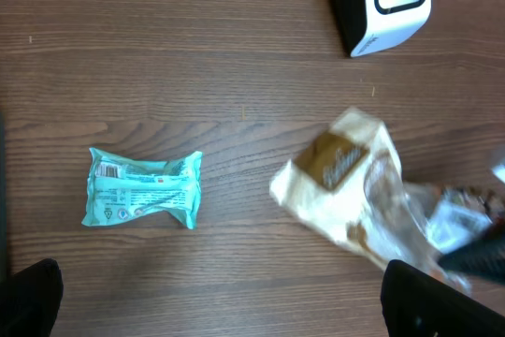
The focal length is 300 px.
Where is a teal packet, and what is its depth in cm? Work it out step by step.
Pixel: (136, 188)
Endpoints: (87, 187), (200, 191)
Apparent size = √((200 - 87)² + (191 - 187)²) = 113 px
Actual size ≈ 12.3 cm
Depth = focal length · actual size / apparent size = 300 · 12.3 / 113 = 32.7 cm
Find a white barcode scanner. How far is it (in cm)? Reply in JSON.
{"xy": [379, 22], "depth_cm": 34.7}
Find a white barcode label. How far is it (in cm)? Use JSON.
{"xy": [107, 169], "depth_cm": 32.1}
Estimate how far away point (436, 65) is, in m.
0.427
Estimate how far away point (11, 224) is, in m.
0.326
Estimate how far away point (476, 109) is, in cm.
43.2
